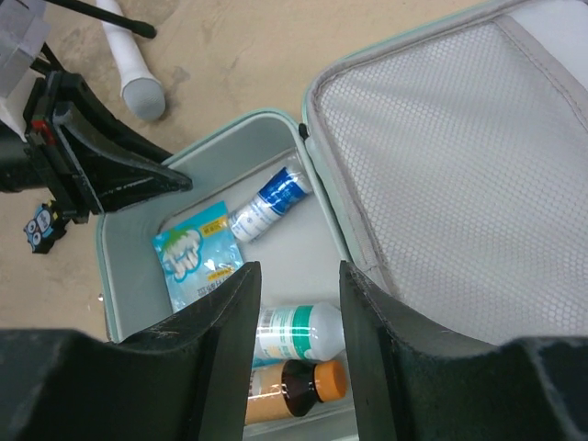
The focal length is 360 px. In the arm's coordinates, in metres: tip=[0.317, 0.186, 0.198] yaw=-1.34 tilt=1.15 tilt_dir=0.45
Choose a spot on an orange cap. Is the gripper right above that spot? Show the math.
Orange cap: pixel (329, 378)
Where the gripper would land: (391, 288)
Error right in the picture: about -0.042 m
Error up in the picture: about -0.069 m
Picture right, in the arm's axes = (cos(yaw), sin(yaw)) = (cos(-1.34), sin(-1.34)) = (0.229, -0.973)
Picture up, in the arm's axes = (-sin(yaw), cos(yaw)) = (0.973, 0.229)
Move = error right * picture right + error up * picture up = -0.042 * (0.229, -0.973) + (-0.069) * (0.973, 0.229) = (-0.077, 0.025) m
New position = tip + move = (0.317, 0.186) + (-0.077, 0.025) = (0.240, 0.211) m
Distance to move = sqrt((-0.077)^2 + 0.025^2) = 0.081 m
Lined up (within 0.02 m)? 0.081 >= 0.02, so no
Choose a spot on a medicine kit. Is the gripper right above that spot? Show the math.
Medicine kit: pixel (439, 142)
Where the gripper would land: (391, 288)
Error right in the picture: about 0.054 m
Error up in the picture: about 0.089 m
Picture right, in the arm's axes = (cos(yaw), sin(yaw)) = (cos(-1.34), sin(-1.34)) = (0.229, -0.973)
Picture up, in the arm's axes = (-sin(yaw), cos(yaw)) = (0.973, 0.229)
Move = error right * picture right + error up * picture up = 0.054 * (0.229, -0.973) + 0.089 * (0.973, 0.229) = (0.099, -0.032) m
New position = tip + move = (0.317, 0.186) + (0.099, -0.032) = (0.416, 0.154) m
Distance to move = sqrt(0.099^2 + (-0.032)^2) = 0.104 m
Lined up (within 0.02 m)? 0.104 >= 0.02, so no
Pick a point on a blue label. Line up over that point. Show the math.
Blue label: pixel (280, 193)
Where the gripper would land: (391, 288)
Error right in the picture: about -0.084 m
Error up in the picture: about 0.084 m
Picture right, in the arm's axes = (cos(yaw), sin(yaw)) = (cos(-1.34), sin(-1.34)) = (0.229, -0.973)
Picture up, in the arm's axes = (-sin(yaw), cos(yaw)) = (0.973, 0.229)
Move = error right * picture right + error up * picture up = -0.084 * (0.229, -0.973) + 0.084 * (0.973, 0.229) = (0.062, 0.101) m
New position = tip + move = (0.317, 0.186) + (0.062, 0.101) = (0.379, 0.287) m
Distance to move = sqrt(0.062^2 + 0.101^2) = 0.119 m
Lined up to begin with (within 0.02 m)? 0.119 >= 0.02, so no
